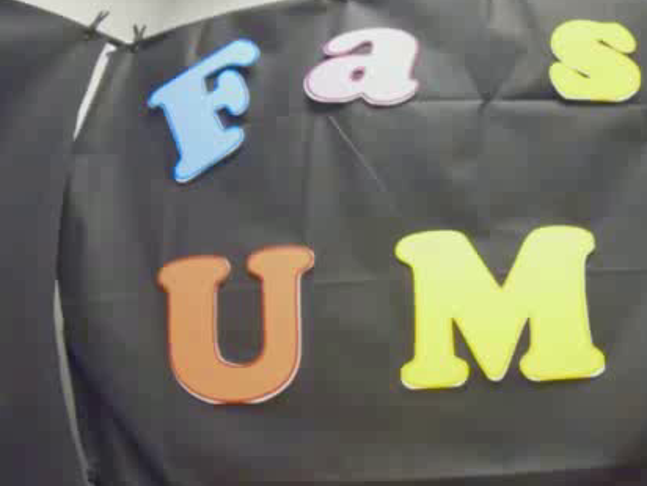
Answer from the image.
- nearer to lens (the point at <272, 384> / the point at <264, 27>): point at <272, 384>
- the point at <280, 441> depth from viewpoint (cm): 89.6
- the point at <129, 209> distance from lens (cm): 114.3
- the point at <280, 441> to the point at <129, 209> dist (cm): 67.5
- the point at <121, 302> distance from lens (cm): 108.8
- lens-to-point at <187, 356> distance (cm): 100.7
- the point at <330, 164> depth (cm): 99.6
